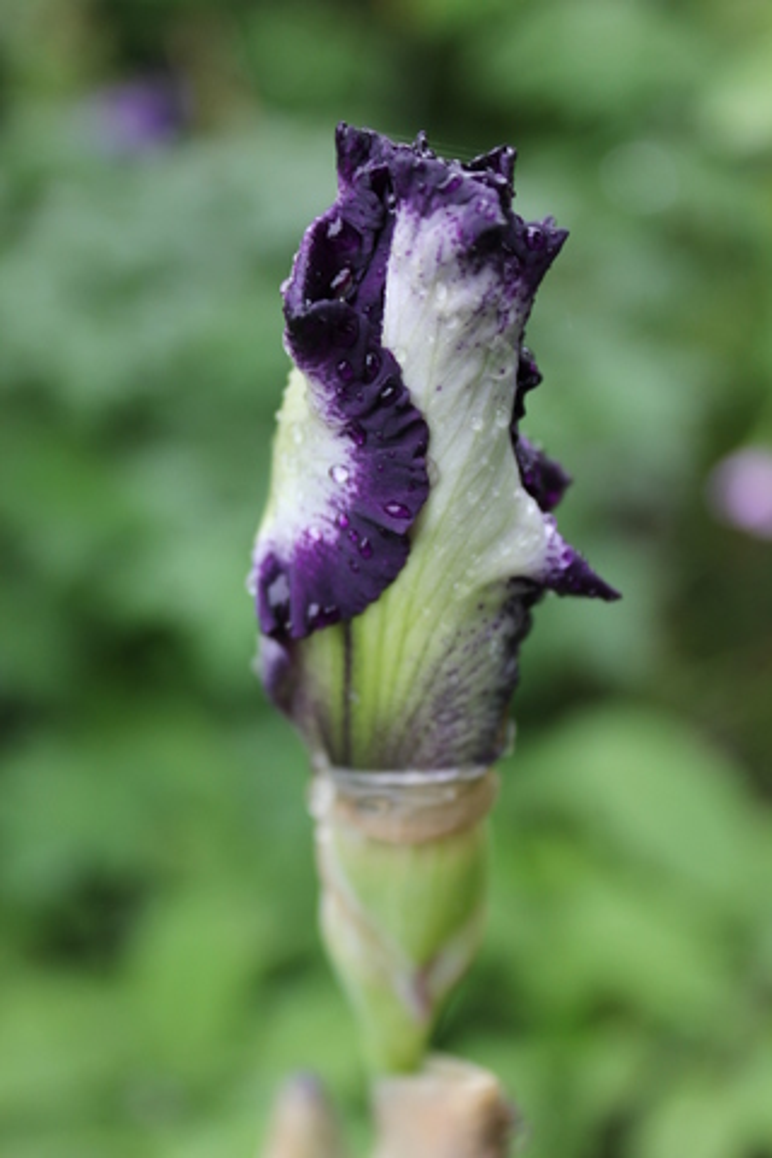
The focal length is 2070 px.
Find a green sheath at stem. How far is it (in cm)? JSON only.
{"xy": [401, 898], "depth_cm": 26.3}
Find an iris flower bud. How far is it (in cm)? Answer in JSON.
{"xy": [411, 546], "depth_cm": 23.1}
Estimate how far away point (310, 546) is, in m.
0.236
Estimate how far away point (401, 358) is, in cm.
22.5
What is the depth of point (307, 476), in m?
0.236
